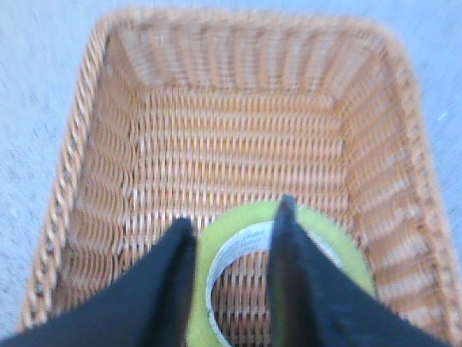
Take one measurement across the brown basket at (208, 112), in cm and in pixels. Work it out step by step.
True span ≈ 24.3 cm
Opposite edges: (58, 165), (435, 187)
Apparent span = √((435 − 58)² + (187 − 165)²) = 378 px
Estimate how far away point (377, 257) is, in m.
0.293
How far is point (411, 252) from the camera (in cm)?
27.1
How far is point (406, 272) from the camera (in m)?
0.270
